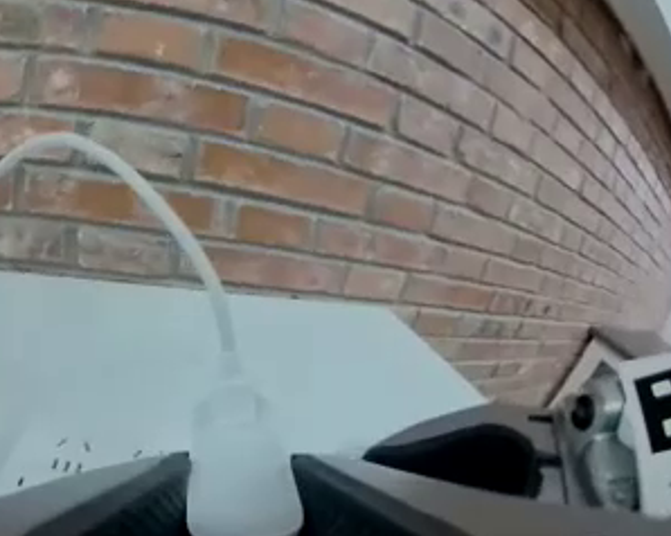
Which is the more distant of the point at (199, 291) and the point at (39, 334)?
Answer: point at (199, 291)
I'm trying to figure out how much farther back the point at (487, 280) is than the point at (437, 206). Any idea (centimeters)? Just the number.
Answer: 13.7
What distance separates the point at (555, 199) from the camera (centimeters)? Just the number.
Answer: 68.8
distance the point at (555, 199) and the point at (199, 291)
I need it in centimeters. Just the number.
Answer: 71.4
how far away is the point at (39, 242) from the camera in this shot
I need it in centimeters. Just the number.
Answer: 28.9
